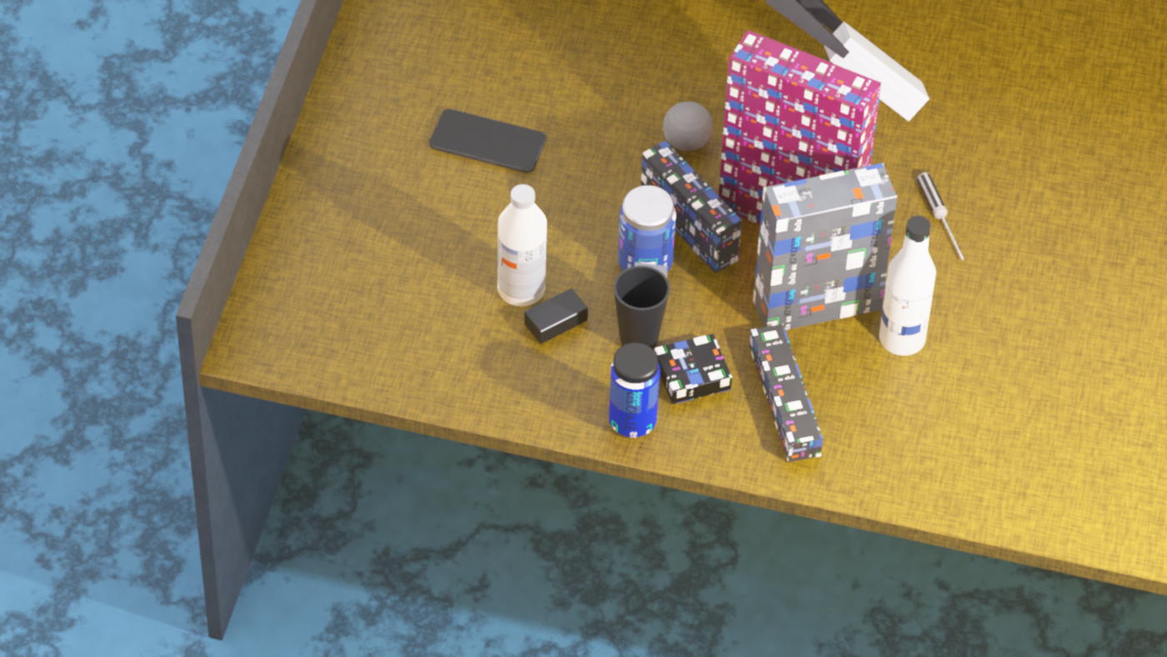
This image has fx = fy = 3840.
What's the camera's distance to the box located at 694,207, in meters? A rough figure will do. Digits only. 5.0
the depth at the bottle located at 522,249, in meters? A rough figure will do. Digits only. 4.9
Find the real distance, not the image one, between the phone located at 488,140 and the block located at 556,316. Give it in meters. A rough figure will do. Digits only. 0.3
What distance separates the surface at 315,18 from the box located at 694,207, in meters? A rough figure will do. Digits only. 0.6
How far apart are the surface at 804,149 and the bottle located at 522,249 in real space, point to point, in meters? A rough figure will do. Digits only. 0.4
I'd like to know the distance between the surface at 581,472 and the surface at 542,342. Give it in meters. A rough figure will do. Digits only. 0.7
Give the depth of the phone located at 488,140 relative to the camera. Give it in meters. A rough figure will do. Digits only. 5.1
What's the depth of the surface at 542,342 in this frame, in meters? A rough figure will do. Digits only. 5.0
